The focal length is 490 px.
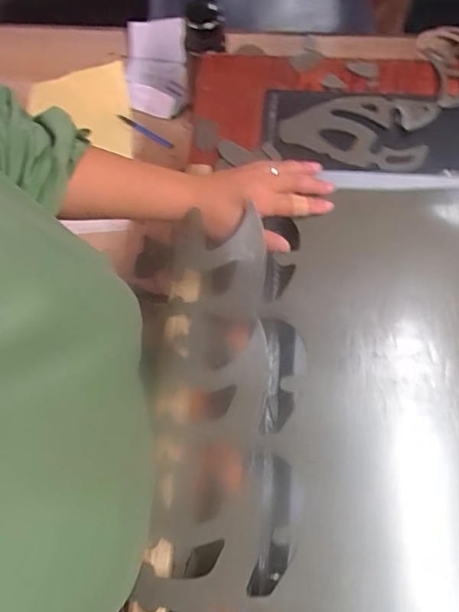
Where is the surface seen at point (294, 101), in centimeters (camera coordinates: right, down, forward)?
(8.4, -26.6, 63.6)

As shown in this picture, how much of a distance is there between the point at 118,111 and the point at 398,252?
70.4 cm

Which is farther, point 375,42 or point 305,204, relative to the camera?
point 375,42

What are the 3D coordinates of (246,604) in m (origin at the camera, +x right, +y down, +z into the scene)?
(0.014, 0.239, 0.391)

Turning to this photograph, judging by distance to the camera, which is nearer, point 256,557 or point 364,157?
point 256,557

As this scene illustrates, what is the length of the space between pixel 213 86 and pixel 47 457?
0.55m

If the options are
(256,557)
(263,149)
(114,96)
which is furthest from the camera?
(114,96)

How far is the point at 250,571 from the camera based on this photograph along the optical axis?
0.40 meters

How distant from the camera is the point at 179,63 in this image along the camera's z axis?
1.01 metres

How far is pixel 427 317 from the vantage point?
47.5 centimetres

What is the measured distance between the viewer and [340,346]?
47.6 cm

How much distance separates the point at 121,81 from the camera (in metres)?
0.98

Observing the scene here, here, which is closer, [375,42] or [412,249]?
[412,249]

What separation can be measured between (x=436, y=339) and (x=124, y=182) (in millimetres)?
343

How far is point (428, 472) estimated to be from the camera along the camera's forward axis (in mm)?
432

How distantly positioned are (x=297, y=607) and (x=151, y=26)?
3.570 feet

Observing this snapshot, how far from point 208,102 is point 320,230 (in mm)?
267

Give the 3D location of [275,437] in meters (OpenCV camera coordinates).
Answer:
(0.041, 0.119, 0.445)

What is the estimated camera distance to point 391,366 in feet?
1.53

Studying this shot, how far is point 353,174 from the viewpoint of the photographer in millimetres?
549

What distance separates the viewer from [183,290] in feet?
1.67

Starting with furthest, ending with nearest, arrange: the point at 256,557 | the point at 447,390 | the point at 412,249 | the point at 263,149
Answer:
the point at 263,149 → the point at 412,249 → the point at 447,390 → the point at 256,557

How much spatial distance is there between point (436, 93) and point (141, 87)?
22.53 inches
